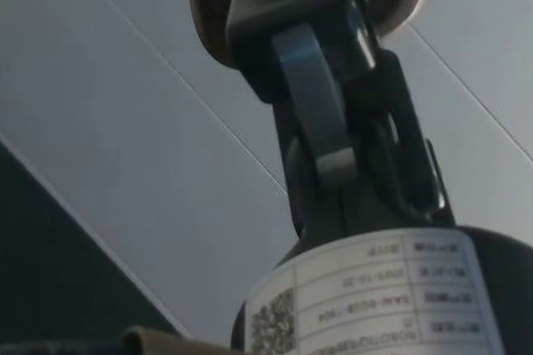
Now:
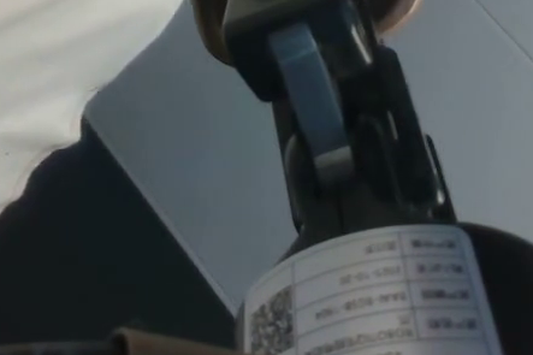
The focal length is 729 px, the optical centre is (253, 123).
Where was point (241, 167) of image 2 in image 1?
[90, 91]
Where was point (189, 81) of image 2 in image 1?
[29, 4]
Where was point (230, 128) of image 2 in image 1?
[76, 52]
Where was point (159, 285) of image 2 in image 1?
[10, 215]
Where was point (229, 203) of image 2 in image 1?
[79, 128]
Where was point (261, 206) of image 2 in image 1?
[113, 128]
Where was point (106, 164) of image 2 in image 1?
out of view
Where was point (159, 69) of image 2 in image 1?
out of view
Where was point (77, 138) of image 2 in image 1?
out of view
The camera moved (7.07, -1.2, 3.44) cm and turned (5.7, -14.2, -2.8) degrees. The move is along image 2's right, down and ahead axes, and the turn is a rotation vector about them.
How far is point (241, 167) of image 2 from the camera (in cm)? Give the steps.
In image 1: (90, 91)
Lens distortion: small
Without the rotation = (90, 91) rotated by (-5.7, 14.2, 2.8) degrees = (273, 160)
Parallax in x = 273 - 241 = 32 px
Pixels from centre = 273 - 253 = 20 px
Depth = (focal length * move right - pixels from centre * move ahead) / parallax = (729 * 7.07 - 20 * 3.44) / 32 = (5154.03 - 68.8) / 32 = 5085.23 / 32 = 158.9 cm
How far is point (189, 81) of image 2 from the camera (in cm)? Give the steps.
In image 1: (29, 4)
Lens distortion: small
Without the rotation = (29, 4) rotated by (-5.7, 14.2, 2.8) degrees = (222, 75)
Parallax in x = 222 - 189 = 33 px
Pixels from centre = 222 - 253 = -31 px
Depth = (focal length * move right - pixels from centre * move ahead) / parallax = (729 * 7.07 - (-31) * 3.44) / 33 = (5154.03 - (-106.64)) / 33 = 5260.67 / 33 = 159.4 cm
